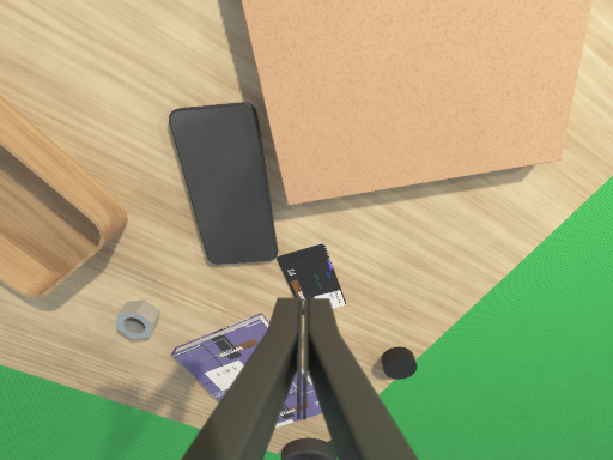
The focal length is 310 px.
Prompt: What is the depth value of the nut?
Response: 36.2 cm.

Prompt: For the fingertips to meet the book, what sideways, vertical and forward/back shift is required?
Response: 9.4 cm left, 21.8 cm down and 17.9 cm forward.

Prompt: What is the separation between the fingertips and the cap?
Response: 30.3 cm.

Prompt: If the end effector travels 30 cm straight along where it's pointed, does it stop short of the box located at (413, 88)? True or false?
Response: False.

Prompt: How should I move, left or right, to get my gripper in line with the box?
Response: Right.

